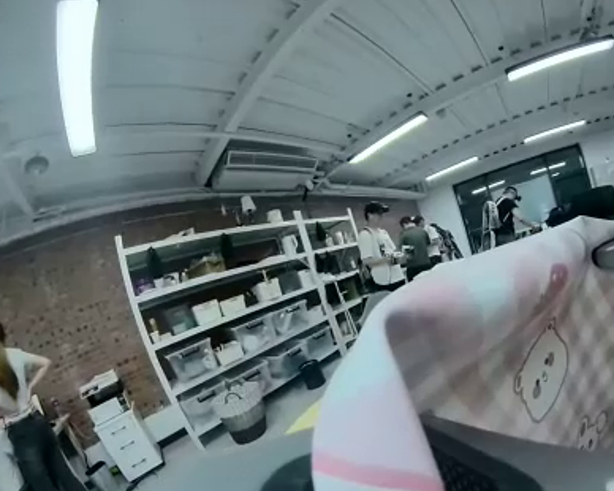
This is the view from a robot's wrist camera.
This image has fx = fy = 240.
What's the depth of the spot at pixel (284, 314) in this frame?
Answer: 273.8 centimetres.
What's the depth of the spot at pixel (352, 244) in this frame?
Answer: 359.5 centimetres.
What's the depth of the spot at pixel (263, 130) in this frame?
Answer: 289.7 centimetres.
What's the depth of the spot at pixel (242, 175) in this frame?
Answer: 314.1 centimetres.
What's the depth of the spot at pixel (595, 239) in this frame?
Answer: 12.3 centimetres.
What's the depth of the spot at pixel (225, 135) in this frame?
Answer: 241.2 centimetres.
